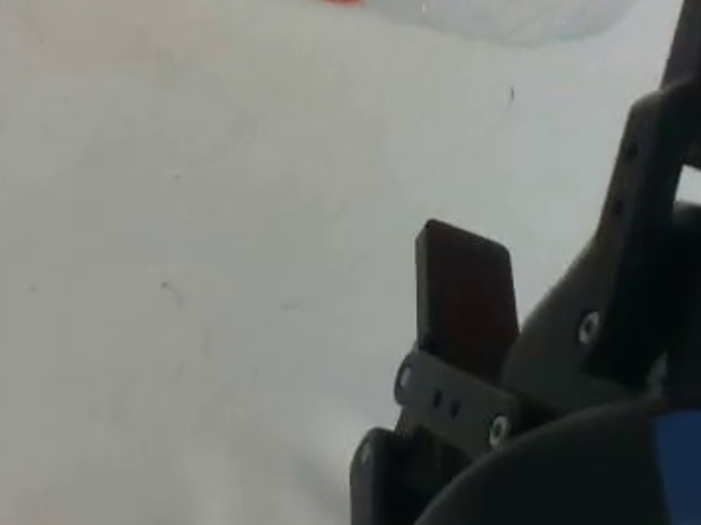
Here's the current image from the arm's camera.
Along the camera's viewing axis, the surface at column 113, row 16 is 14.8 inches out.
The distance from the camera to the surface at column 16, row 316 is 18.0 inches.
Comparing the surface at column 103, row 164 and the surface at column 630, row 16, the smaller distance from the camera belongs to the surface at column 103, row 164.
